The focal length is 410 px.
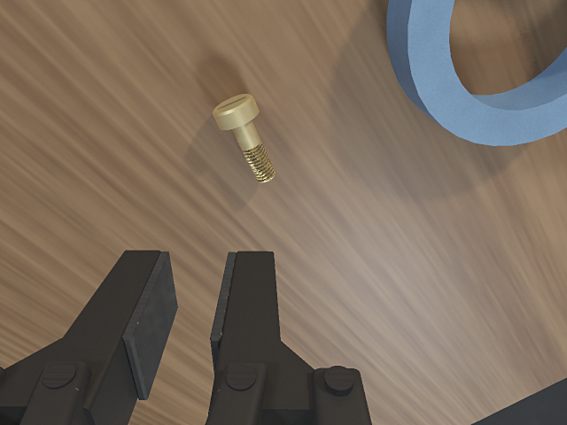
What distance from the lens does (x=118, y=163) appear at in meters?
0.193

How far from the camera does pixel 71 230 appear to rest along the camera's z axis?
0.683ft

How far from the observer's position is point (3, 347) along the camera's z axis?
0.242m

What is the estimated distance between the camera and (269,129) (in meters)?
0.194

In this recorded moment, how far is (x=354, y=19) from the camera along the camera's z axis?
0.174 meters

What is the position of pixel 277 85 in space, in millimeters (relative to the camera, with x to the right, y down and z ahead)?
(-3, -57, 184)

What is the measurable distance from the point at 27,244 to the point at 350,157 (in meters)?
0.170

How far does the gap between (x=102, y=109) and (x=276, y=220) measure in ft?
0.324

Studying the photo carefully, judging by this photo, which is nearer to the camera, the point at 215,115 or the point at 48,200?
the point at 215,115

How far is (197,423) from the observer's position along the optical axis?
303 mm

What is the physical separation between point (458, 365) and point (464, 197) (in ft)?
0.483

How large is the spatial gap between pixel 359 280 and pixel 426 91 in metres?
0.122

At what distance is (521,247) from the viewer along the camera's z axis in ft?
0.830

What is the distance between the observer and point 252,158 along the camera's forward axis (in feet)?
0.610

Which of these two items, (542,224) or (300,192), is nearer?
(300,192)

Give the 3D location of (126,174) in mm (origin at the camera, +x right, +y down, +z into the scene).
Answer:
(-75, -18, 197)

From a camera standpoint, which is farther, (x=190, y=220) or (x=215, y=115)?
(x=190, y=220)

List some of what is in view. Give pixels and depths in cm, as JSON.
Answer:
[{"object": "bolt", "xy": [245, 133], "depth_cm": 17.9}]
